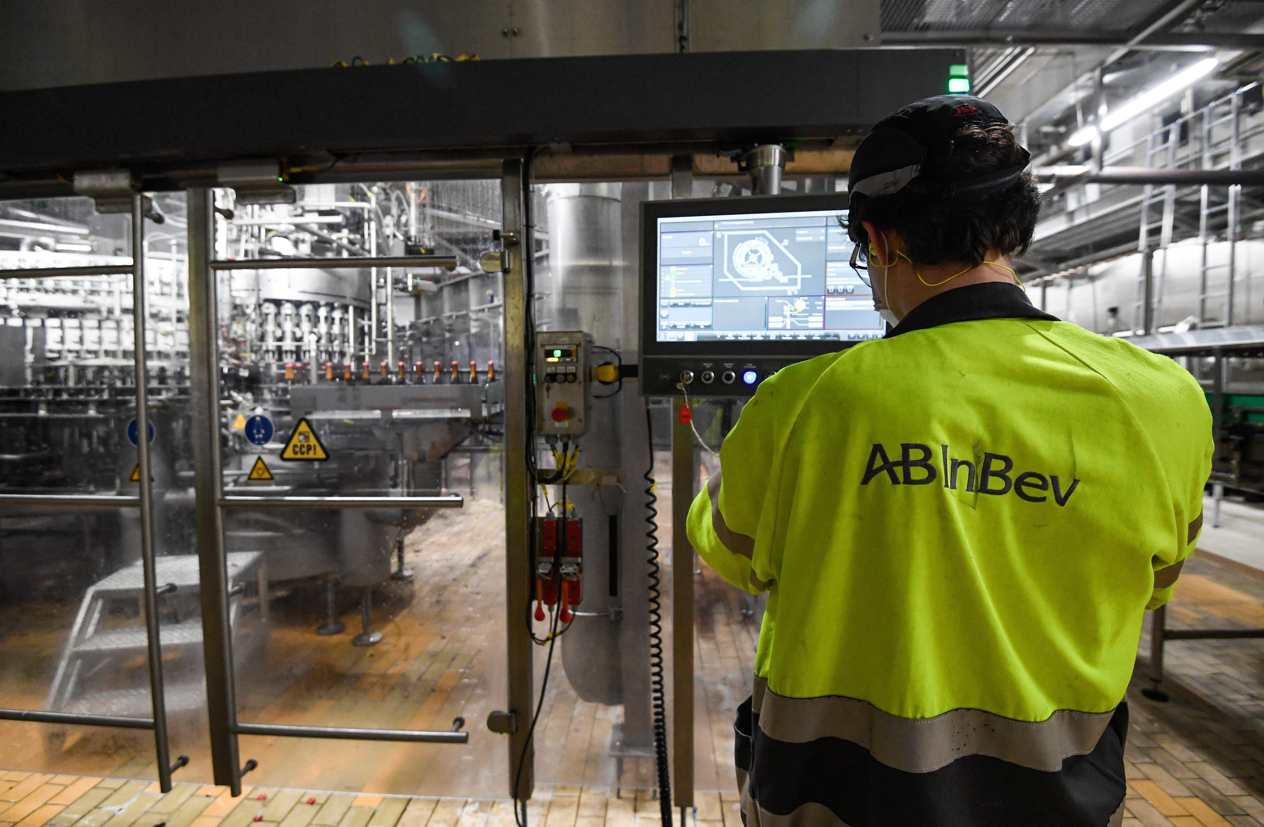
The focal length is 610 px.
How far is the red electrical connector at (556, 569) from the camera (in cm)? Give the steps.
Opposite edges: (564, 517), (562, 622)
Actual span: about 37.3 cm
Span in the image = sqrt((564 - 562)^2 + (622 - 517)^2) = 105 px
Depth = focal length * actual span / span in the image = 610 * 37.3 / 105 = 216.7 cm
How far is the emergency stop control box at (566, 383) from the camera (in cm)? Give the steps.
Opposite edges: (563, 331), (563, 435)
Actual span: about 34.8 cm
Span in the image = 435 - 331 = 104 px
Depth = focal length * actual span / span in the image = 610 * 34.8 / 104 = 204.1 cm
